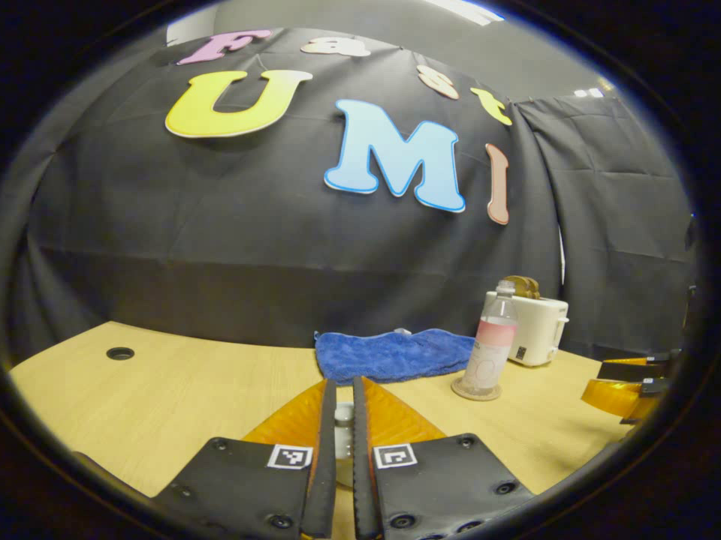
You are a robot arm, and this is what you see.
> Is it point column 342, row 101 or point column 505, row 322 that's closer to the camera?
point column 505, row 322
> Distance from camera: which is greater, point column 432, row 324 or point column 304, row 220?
point column 432, row 324
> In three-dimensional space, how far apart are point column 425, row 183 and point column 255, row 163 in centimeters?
40.7
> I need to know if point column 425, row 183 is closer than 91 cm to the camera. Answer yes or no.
Yes.
